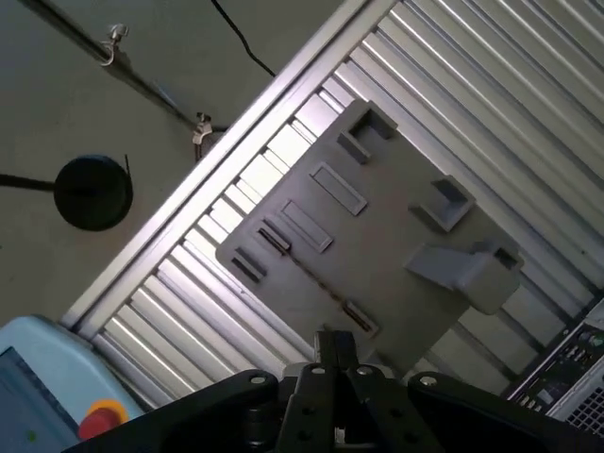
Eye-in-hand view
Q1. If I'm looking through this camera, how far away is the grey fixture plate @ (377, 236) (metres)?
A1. 0.354 metres

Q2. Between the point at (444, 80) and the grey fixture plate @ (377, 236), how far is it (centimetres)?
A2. 16.4 centimetres

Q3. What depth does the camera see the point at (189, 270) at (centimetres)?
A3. 36.4 centimetres

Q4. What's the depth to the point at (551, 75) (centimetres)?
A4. 35.6 centimetres

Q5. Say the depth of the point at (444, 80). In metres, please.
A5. 0.357 metres

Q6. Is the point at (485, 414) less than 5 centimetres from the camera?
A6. no

